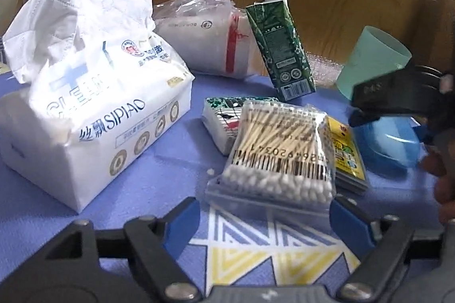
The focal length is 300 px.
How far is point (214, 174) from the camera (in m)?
0.202
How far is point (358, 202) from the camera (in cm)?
21.0
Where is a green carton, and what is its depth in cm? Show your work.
Position in the image: (271, 20)
Edge pixels: (262, 55), (300, 42)
Size in the image = sqrt((300 - 262)^2 + (55 - 42)^2) = 40 px
True size ≈ 4.5 cm
Distance = focal length * true size / size in the image = 300 * 4.5 / 40 = 33.8 cm
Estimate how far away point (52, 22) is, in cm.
11.6
